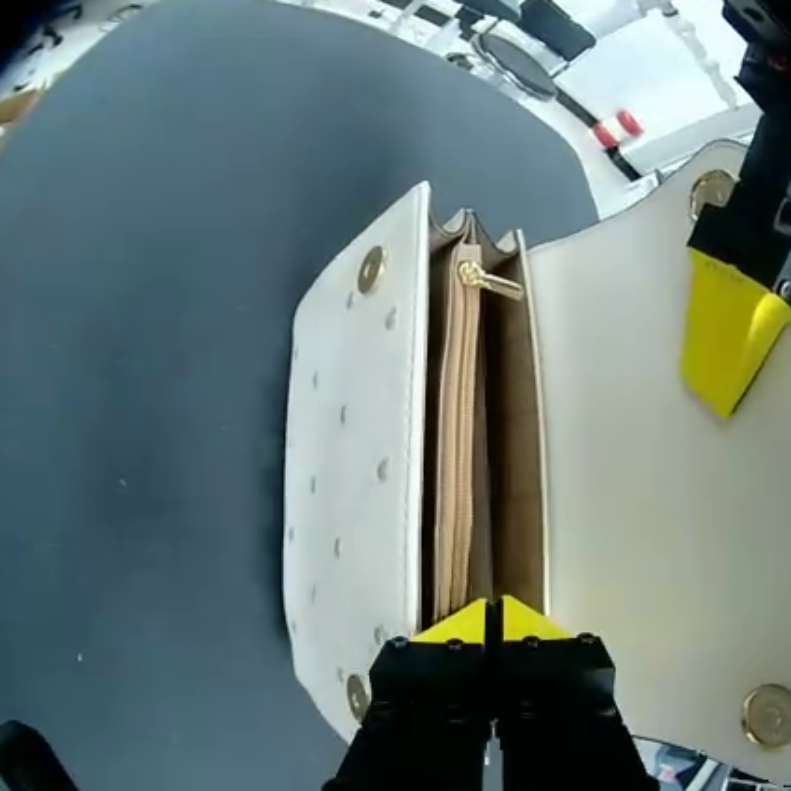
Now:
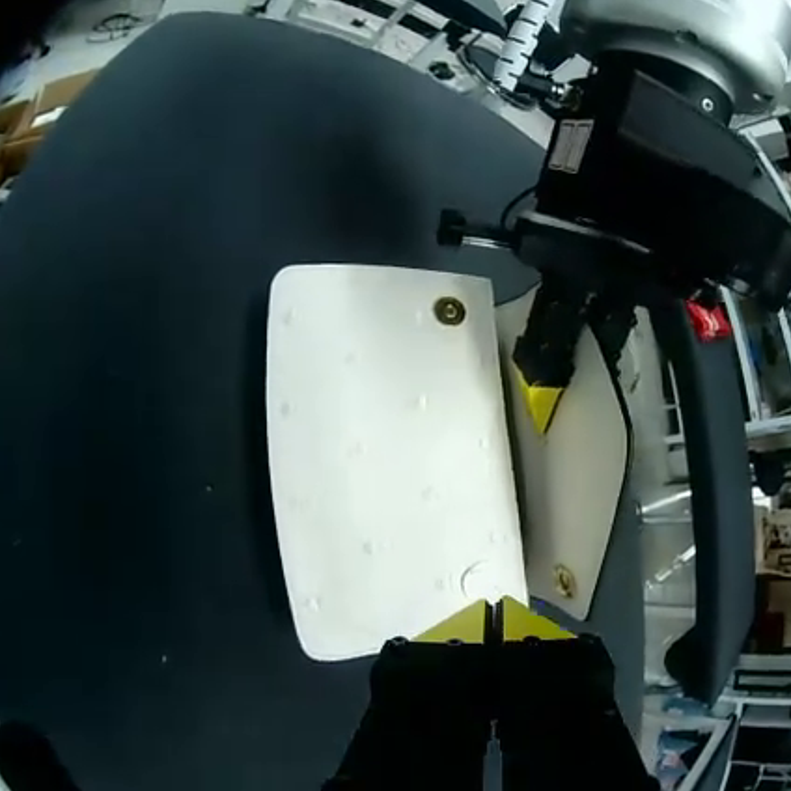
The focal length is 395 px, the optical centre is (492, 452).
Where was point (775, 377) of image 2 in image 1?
out of view
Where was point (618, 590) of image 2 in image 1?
hidden
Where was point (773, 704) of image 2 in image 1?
hidden
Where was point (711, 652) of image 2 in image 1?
hidden
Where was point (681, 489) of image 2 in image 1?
hidden
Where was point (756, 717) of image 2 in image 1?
hidden
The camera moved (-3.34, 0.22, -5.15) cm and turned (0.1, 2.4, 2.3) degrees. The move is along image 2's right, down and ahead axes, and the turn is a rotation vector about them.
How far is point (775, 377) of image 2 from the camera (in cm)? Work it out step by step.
Same point in image 1: out of view, so can't triangulate
Depth by eye ≈ 228.6 cm
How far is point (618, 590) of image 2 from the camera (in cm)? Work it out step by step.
Same point in image 1: hidden, so can't triangulate
Depth by eye ≈ 45.9 cm
